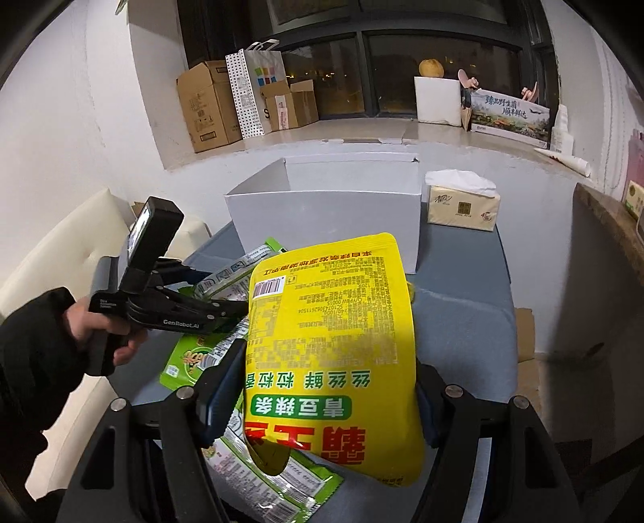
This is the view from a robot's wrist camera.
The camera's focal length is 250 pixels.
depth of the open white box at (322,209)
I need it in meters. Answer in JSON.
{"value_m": 0.307}
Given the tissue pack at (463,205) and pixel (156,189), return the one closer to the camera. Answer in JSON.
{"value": "tissue pack at (463,205)"}
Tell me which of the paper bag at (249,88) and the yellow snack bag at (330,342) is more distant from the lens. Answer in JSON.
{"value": "paper bag"}
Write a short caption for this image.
A gripper holds a yellow package over a table beneath a window at night.
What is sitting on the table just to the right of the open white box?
A pack of tissues
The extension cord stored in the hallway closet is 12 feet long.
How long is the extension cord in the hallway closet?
12 feet
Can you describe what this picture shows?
Black gripper jaws hold up a yellow package above a cloth-covered table with green packets and an open white box, while a hand at the left holds a black handheld device and more boxes sit on the windowsill.
